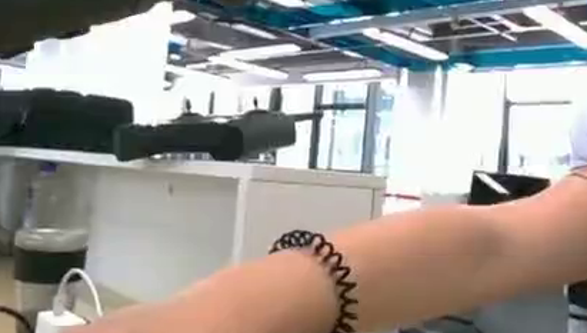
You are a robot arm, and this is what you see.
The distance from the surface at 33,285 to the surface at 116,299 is 0.364 m.
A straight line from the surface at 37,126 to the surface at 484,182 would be 2.437 m long.
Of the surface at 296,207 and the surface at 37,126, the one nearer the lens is the surface at 296,207.
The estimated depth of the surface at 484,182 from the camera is 3.089 m.
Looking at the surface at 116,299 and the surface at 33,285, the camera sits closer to the surface at 33,285.
